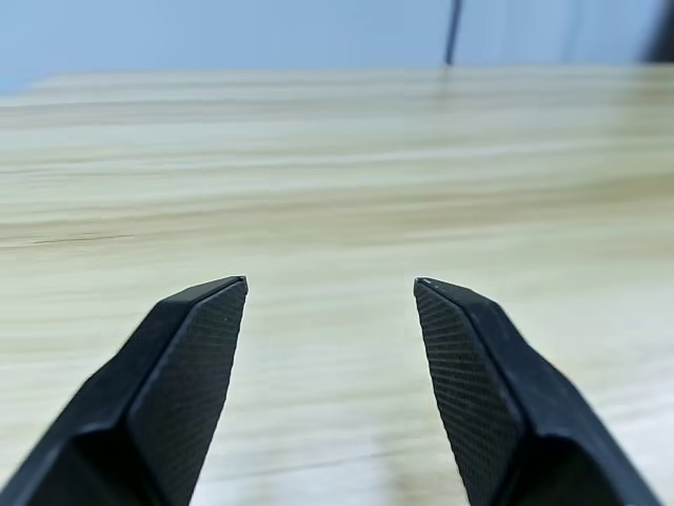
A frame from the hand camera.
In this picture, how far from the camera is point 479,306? about 0.069 metres
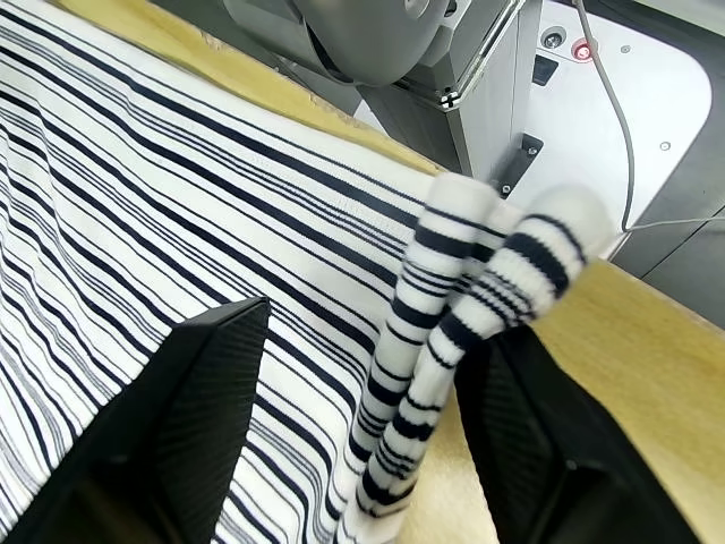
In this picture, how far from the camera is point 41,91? about 0.195 metres
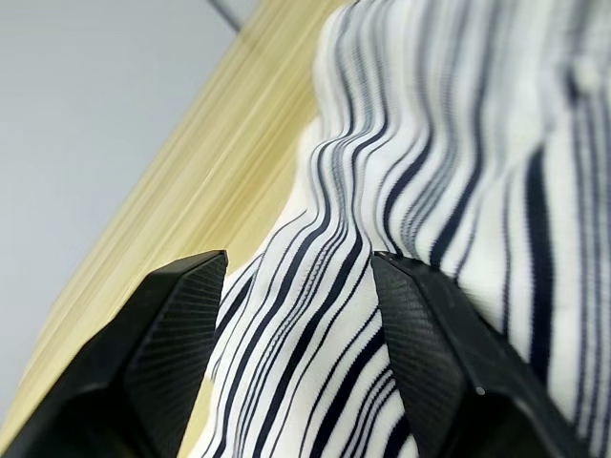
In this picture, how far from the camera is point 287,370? about 0.115 metres
